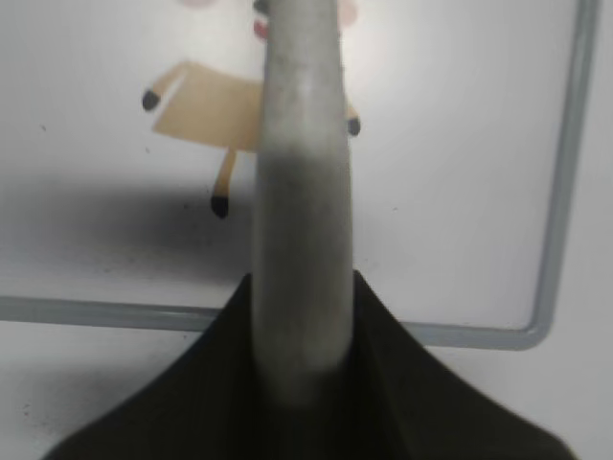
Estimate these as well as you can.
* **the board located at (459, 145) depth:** 6 in
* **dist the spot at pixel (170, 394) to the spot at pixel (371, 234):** 4 in
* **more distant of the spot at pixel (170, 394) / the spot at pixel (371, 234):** the spot at pixel (371, 234)
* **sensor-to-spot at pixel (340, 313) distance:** 3 in
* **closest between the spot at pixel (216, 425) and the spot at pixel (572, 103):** the spot at pixel (216, 425)
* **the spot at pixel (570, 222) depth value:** 7 in
